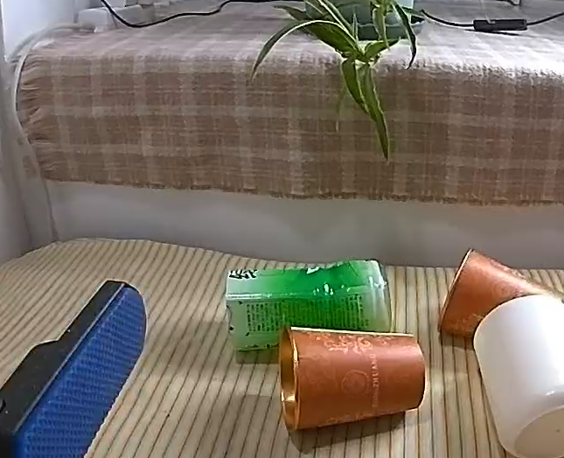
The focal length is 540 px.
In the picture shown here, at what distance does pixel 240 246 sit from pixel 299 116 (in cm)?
16.1

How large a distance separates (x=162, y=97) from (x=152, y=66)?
0.102 ft

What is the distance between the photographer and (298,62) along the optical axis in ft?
1.525

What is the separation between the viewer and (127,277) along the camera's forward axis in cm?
51.6

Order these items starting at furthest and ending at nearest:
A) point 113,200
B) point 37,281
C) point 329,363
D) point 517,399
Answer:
point 113,200
point 37,281
point 329,363
point 517,399

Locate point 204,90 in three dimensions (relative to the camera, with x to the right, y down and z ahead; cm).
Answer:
(-7.5, -12.7, 48.9)

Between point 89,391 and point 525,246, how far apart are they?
51.3 cm

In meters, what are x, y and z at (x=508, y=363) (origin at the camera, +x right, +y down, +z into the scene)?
(0.138, 0.089, 0.309)

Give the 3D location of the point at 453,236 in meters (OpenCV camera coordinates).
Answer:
(0.172, 0.010, 0.525)

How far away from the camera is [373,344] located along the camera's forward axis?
1.108 feet

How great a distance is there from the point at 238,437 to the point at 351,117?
293mm

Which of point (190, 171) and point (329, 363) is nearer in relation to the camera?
point (329, 363)

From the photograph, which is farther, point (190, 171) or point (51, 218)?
point (51, 218)

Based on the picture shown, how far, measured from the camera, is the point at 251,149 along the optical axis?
51.1 centimetres

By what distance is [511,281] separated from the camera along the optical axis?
0.389 meters

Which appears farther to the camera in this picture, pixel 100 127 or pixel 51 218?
pixel 51 218

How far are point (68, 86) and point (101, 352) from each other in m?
0.484

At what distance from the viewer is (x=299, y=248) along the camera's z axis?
1.837 feet

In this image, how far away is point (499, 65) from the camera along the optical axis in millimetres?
448

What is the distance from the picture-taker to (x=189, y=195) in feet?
1.808

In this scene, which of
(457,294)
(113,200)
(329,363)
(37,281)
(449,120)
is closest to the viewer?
(329,363)

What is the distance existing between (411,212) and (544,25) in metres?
0.414

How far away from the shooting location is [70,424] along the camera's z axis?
0.084m
